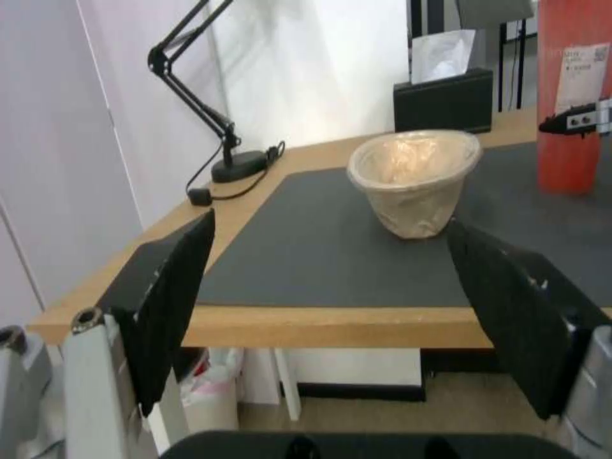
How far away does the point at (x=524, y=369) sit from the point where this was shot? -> 8.9 cm
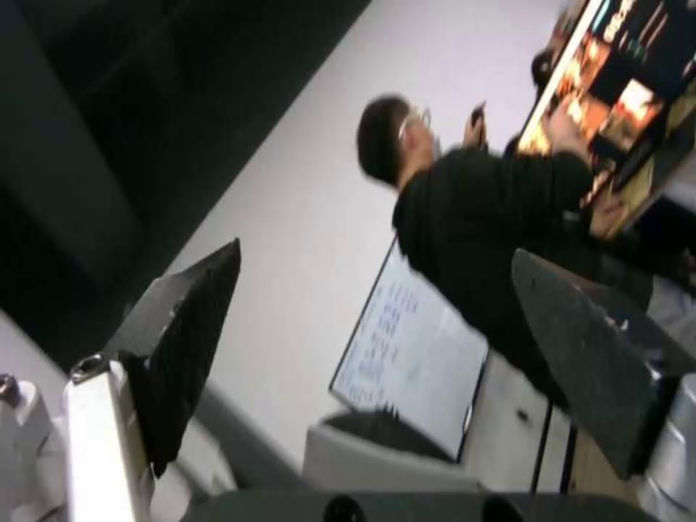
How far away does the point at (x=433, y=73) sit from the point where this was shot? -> 365.5 cm
